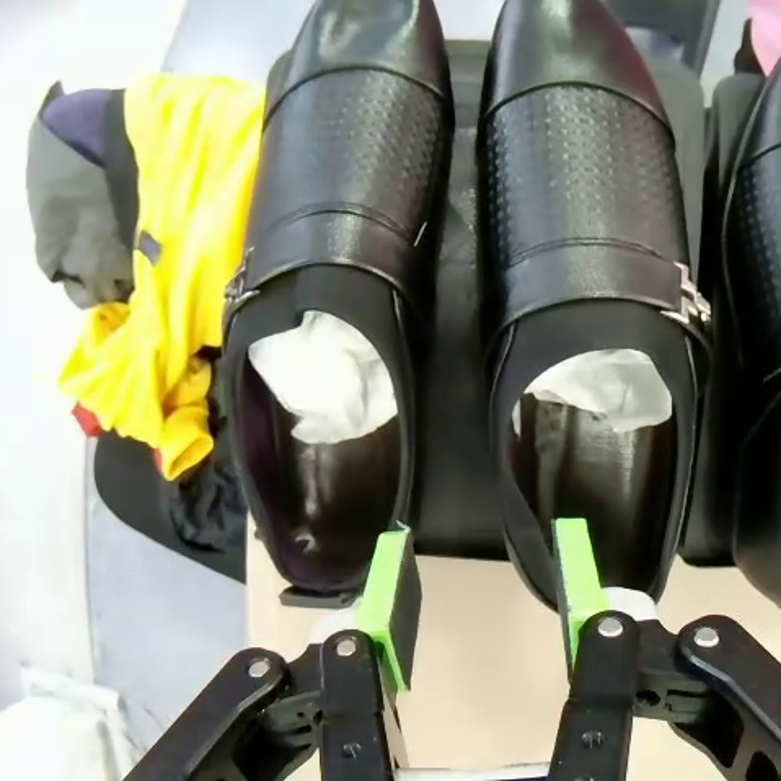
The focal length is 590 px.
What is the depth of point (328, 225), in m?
0.18
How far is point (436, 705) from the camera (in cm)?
34.7
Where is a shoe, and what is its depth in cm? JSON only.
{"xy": [351, 178], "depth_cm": 19.4}
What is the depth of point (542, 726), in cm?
34.4
